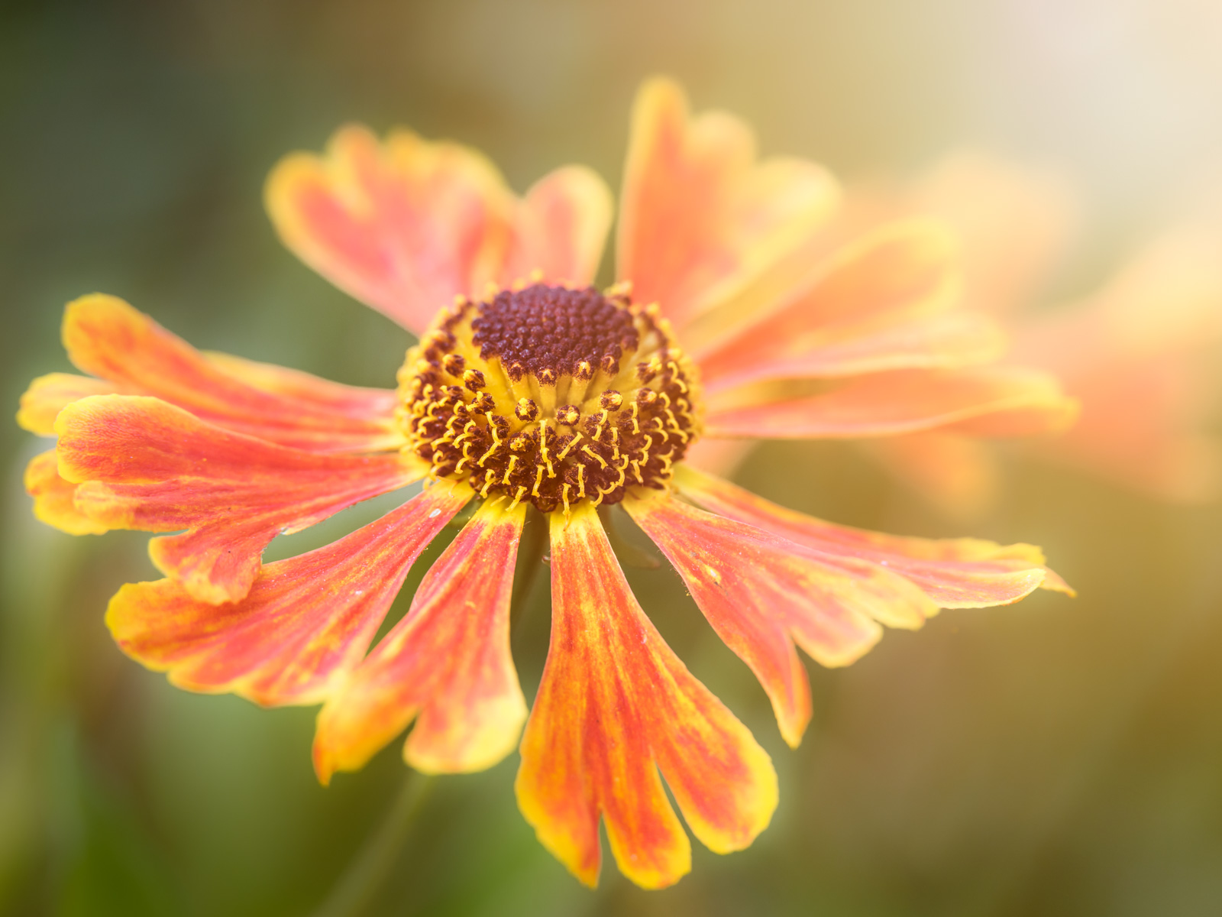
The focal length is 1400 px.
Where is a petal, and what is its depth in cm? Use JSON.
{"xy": [895, 553], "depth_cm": 7.5}
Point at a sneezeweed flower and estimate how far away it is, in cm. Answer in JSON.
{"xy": [555, 455], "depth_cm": 7.3}
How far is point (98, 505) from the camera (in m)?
0.064
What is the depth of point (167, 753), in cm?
9.1
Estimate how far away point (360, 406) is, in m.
0.087
